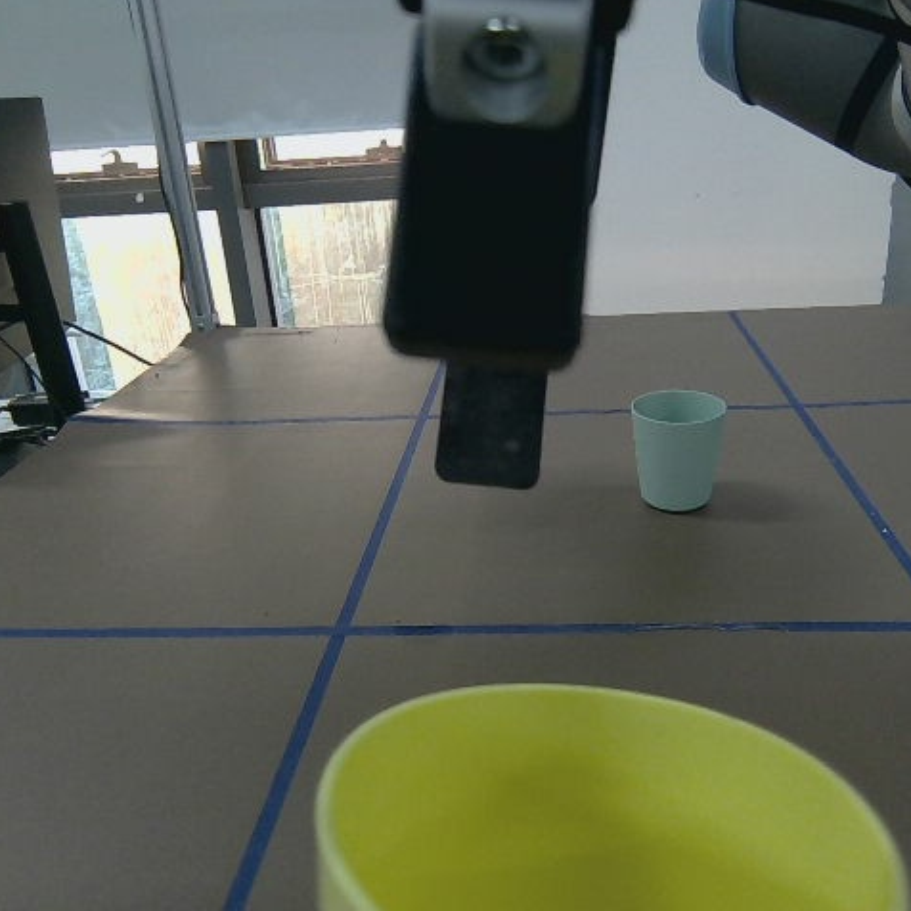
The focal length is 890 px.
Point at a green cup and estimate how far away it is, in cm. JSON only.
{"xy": [678, 423], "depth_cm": 70.3}
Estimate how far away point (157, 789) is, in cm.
47.7
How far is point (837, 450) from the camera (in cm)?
83.6
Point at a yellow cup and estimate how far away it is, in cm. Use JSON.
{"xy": [504, 797], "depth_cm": 15.3}
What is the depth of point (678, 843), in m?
0.151
